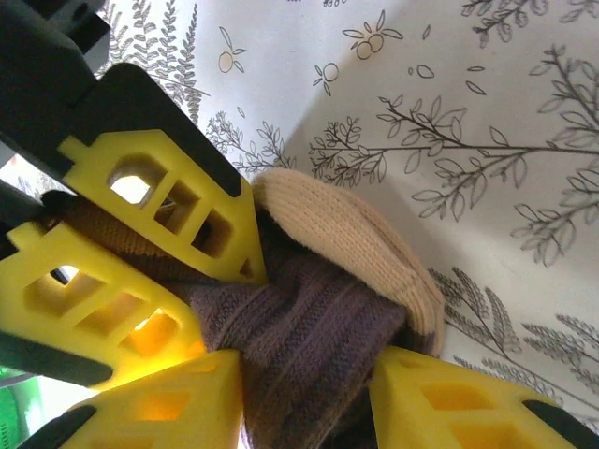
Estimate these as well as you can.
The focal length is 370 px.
[request] please estimate depth for the surface at (197, 283)
[A] 2.1 in
[B] 3.6 in
[reply] [B]
[request] please estimate depth for the surface at (294, 159)
[A] 8.6 in
[B] 5.1 in
[reply] [B]
[request] please estimate depth for the surface at (581, 154)
[A] 3.1 in
[B] 2.0 in
[reply] [A]
[request] please estimate depth for the surface at (62, 54)
[A] 4.7 in
[B] 2.4 in
[C] 9.2 in
[reply] [B]
[request] please estimate depth for the surface at (182, 175)
[A] 3.2 in
[B] 7.8 in
[C] 2.1 in
[D] 5.0 in
[reply] [A]
[request] please estimate depth for the surface at (168, 331)
[A] 3.7 in
[B] 2.3 in
[reply] [A]
[request] How far away from the viewer does the surface at (84, 65) sit?
[A] 1.3 in
[B] 5.0 in
[C] 2.6 in
[reply] [C]
[request] Give me the direct distance from the surface at (168, 331) to the surface at (62, 54).
[A] 2.6 in
[B] 1.6 in
[reply] [A]
